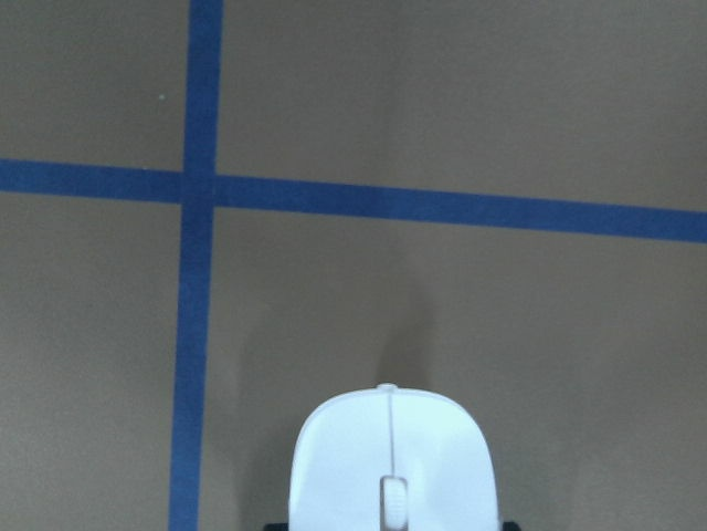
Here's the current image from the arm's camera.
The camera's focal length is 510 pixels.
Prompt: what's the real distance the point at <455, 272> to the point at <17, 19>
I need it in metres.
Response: ~0.154 m

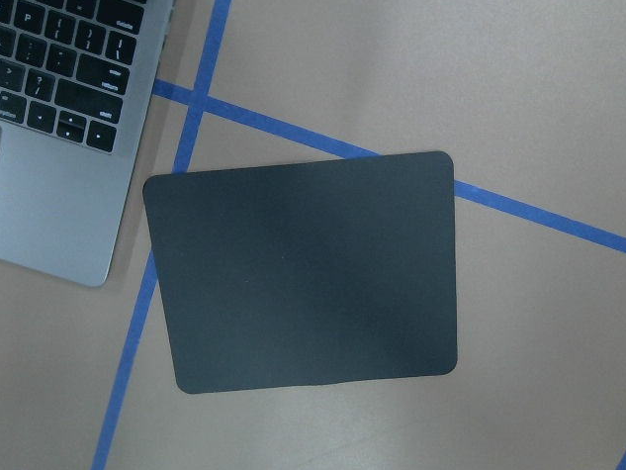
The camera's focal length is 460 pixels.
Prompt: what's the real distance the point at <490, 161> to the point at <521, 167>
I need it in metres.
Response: ~0.022 m

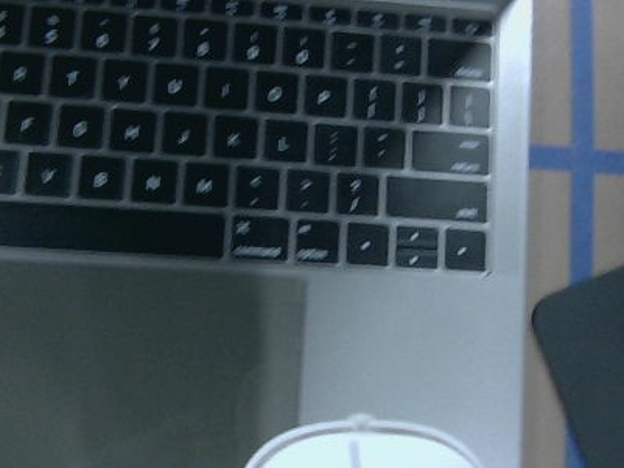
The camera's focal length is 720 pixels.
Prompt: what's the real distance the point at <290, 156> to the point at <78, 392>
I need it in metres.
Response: ~0.116 m

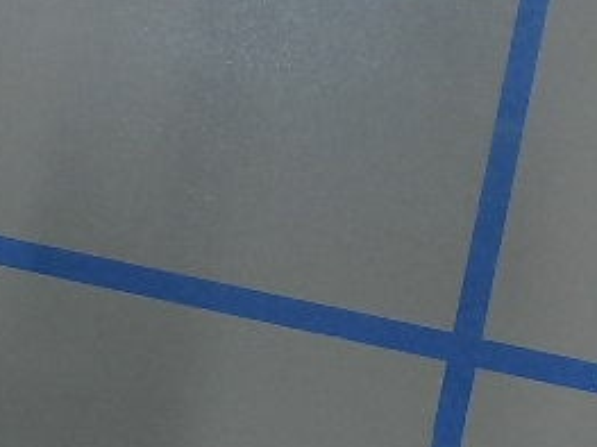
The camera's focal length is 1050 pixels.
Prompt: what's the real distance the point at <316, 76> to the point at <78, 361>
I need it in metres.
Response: ~0.130 m

